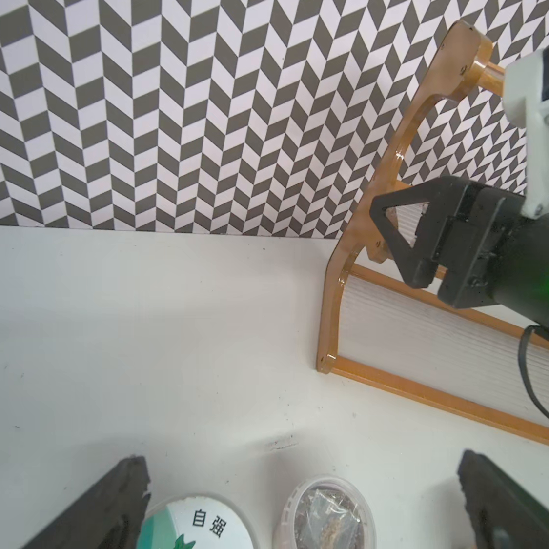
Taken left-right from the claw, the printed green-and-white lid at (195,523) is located 5.1 cm left.
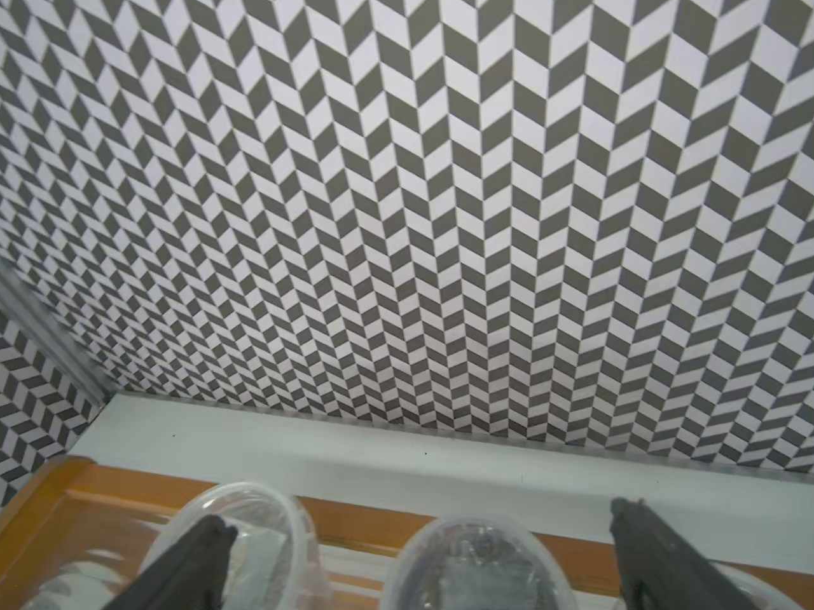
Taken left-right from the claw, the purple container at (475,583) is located 2.7 cm right.
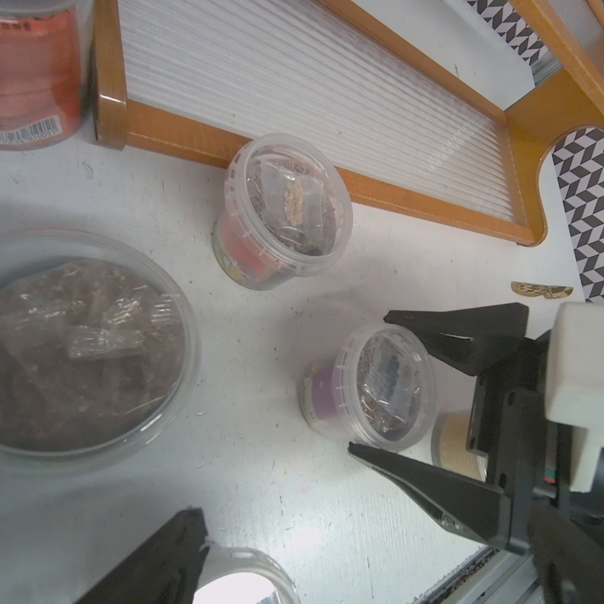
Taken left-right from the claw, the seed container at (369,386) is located 1.4 cm right.
